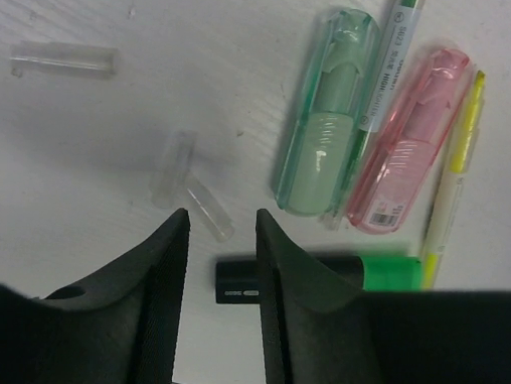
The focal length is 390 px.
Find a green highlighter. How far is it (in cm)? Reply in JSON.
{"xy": [336, 92], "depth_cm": 14.8}
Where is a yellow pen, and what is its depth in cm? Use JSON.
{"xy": [466, 129], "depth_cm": 17.0}
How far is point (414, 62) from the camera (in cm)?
15.8
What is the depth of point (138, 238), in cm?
18.3
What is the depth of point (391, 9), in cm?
14.6
